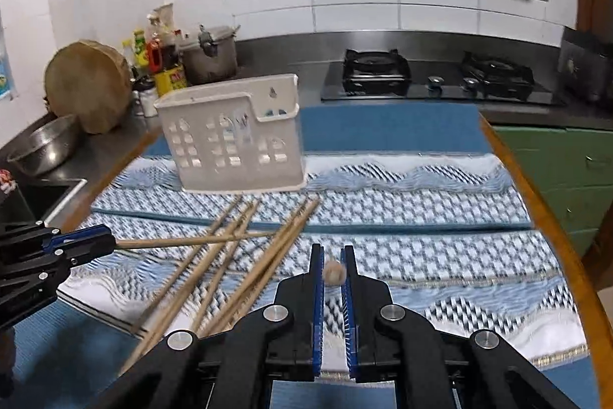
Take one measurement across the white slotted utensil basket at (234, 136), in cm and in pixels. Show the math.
Physical size ≈ 15.8 cm
Opposite edges: (225, 81), (234, 193)
Size in pixels = √((234 − 225)² + (193 − 81)²) = 112 px
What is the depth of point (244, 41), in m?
1.124
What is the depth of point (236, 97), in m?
0.340
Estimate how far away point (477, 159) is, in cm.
44.3
